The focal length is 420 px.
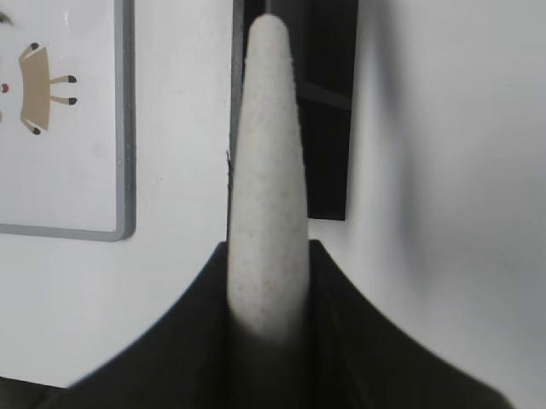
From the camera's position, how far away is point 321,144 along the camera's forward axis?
289 mm

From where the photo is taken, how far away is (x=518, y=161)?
0.897 ft

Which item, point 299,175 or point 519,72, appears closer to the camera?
point 299,175

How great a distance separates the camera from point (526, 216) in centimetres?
27.7

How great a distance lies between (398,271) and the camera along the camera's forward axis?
0.296m

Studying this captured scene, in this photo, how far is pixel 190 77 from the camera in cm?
30.5

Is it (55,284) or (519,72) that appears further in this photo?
(55,284)

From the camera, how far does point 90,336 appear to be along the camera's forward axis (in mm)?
346

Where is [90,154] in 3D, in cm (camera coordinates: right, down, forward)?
(-14.0, -2.6, 32.0)

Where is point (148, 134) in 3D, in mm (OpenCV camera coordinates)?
(-95, -41, 316)

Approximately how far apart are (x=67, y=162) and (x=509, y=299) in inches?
13.16

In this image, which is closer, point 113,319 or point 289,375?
point 289,375

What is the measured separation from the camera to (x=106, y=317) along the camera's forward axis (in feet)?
1.120

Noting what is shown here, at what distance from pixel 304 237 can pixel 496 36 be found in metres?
0.242

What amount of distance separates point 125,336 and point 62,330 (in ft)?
0.184

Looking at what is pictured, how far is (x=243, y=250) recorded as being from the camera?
9.0 centimetres

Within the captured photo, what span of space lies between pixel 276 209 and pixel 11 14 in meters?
0.329
